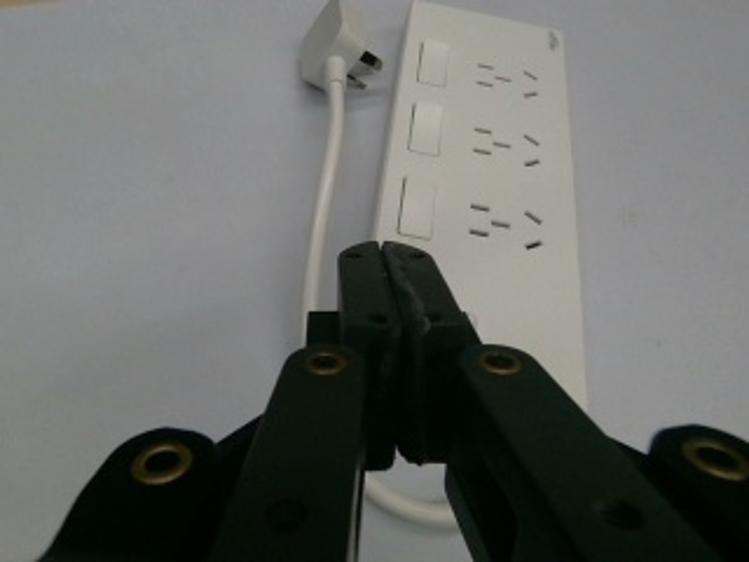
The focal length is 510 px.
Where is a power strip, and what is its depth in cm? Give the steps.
Pixel: (476, 204)
Edges: (378, 211), (575, 199)
Size in the image = √((575 - 378)² + (211 - 199)²) = 197 px
Actual size ≈ 8.8 cm
Depth = focal length · actual size / size in the image = 510 · 8.8 / 197 = 22.8 cm
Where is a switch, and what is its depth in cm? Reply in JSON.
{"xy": [427, 111], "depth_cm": 23.5}
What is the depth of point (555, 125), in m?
0.24
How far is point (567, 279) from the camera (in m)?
0.20
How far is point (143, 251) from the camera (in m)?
0.22
